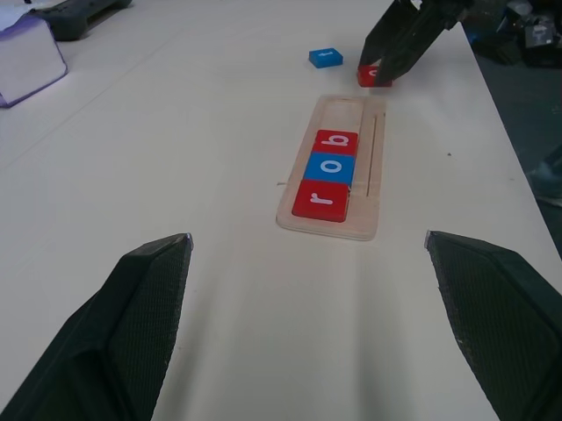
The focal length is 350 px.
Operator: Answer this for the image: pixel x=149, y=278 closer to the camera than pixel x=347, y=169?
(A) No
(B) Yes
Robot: B
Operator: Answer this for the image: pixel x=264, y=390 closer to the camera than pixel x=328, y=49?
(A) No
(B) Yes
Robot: B
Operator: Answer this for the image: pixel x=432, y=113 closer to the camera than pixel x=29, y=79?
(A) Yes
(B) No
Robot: A
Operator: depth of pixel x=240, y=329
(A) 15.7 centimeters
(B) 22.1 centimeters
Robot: A
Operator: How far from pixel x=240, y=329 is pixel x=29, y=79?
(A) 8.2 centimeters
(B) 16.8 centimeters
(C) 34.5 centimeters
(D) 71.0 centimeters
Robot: C
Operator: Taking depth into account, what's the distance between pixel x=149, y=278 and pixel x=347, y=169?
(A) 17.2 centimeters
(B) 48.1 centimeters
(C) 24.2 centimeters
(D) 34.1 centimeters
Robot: A
